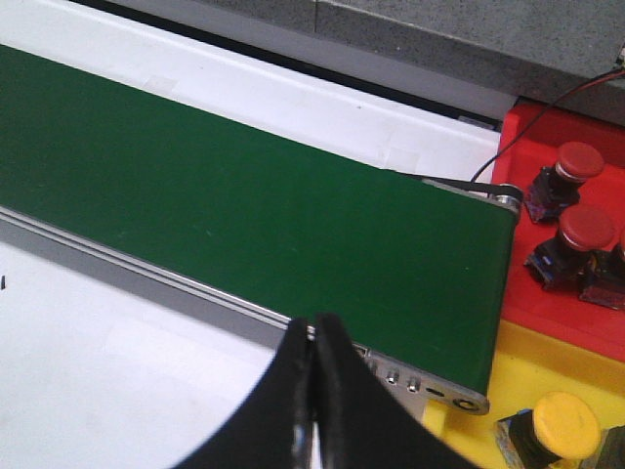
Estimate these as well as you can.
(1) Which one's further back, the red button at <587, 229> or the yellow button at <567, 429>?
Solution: the red button
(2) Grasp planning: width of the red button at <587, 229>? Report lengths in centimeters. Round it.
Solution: ~4 centimeters
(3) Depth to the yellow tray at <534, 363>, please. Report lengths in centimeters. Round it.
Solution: ~37 centimeters
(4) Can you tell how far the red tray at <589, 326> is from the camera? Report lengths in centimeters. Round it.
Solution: ~39 centimeters
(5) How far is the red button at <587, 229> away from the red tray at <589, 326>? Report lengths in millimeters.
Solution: ~91 millimeters
